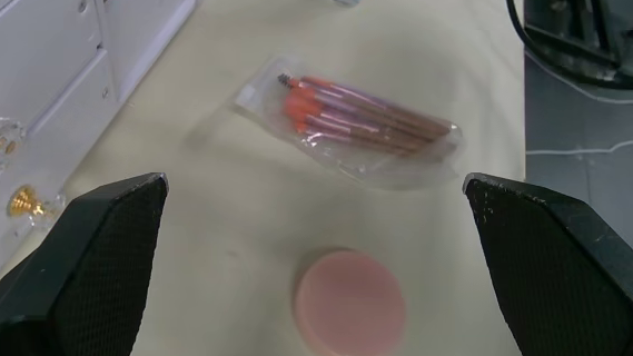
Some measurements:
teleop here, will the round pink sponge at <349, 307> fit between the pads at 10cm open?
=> Yes
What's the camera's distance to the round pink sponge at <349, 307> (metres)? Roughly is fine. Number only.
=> 0.22
